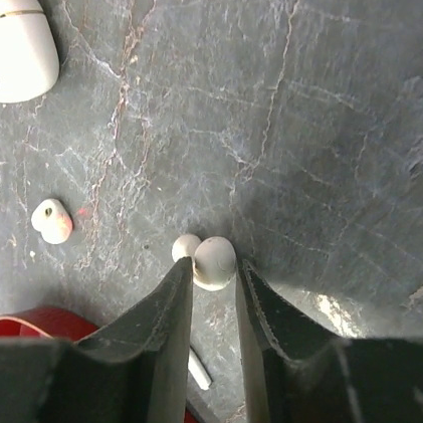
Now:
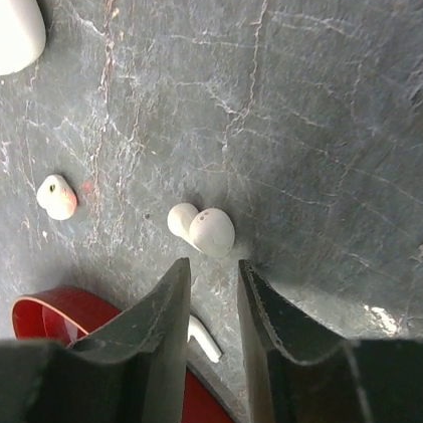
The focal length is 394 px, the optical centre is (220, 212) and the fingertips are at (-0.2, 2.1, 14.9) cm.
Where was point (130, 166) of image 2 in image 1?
[133, 199]
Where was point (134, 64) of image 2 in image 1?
[147, 107]
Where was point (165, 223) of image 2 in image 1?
[165, 253]
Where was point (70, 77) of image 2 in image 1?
[79, 110]
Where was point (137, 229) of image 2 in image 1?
[134, 258]
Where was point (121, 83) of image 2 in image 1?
[132, 123]
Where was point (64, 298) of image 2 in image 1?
[48, 319]
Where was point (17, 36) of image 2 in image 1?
[32, 69]
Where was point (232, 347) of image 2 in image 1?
[222, 375]
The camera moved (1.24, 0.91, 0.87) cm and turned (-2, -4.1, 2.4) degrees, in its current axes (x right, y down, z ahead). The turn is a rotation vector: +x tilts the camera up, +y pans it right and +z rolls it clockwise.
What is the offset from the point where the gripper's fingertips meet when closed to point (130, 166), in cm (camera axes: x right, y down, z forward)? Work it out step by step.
Match in image 1: (133, 199)
Lens distortion: small
With the camera's turn undone = (133, 199) rotated by (2, 4.1, -2.4) degrees = (161, 188)
Disparity in x = 161 − 130 = 31 px
Pixels from centre = 161 − 220 = -59 px
Depth = (focal length × move right − pixels from centre × move ahead) ÷ disparity = (394 × 1.24 − (-59) × 0.87) ÷ 31 = (488.56 − (-51.33)) ÷ 31 = 539.89 ÷ 31 = 17.4 cm
Right of the camera = (x − centre x) × depth ÷ focal length = (130 − 220) × 17.4 ÷ 394 = -4.0 cm
Down from the camera = (y − centre y) × depth ÷ focal length = (166 − 212) × 17.4 ÷ 394 = -2.0 cm
Offset = (right, down, depth) − fingertips = (-4.0, -2.0, 17.4) − (-0.2, 2.1, 14.9) = (-3.8, -4.1, 2.5) cm
Between the fingers? no
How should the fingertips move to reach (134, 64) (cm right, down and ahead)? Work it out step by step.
Match in image 1: (147, 107)
Lens distortion: small
With the camera's turn undone = (147, 107) rotated by (2, 4.1, -2.4) degrees = (171, 96)
Disparity in x = 171 − 134 = 37 px
Pixels from centre = 171 − 220 = -49 px
Depth = (focal length × move right − pixels from centre × move ahead) ÷ disparity = (394 × 1.24 − (-49) × 0.87) ÷ 37 = (488.56 − (-42.63)) ÷ 37 = 531.19 ÷ 37 = 14.4 cm
Right of the camera = (x − centre x) × depth ÷ focal length = (134 − 220) × 14.4 ÷ 394 = -3.1 cm
Down from the camera = (y − centre y) × depth ÷ focal length = (64 − 212) × 14.4 ÷ 394 = -5.4 cm
Offset = (right, down, depth) − fingertips = (-3.1, -5.4, 14.4) − (-0.2, 2.1, 14.9) = (-2.9, -7.5, -0.5) cm
Between the fingers? no
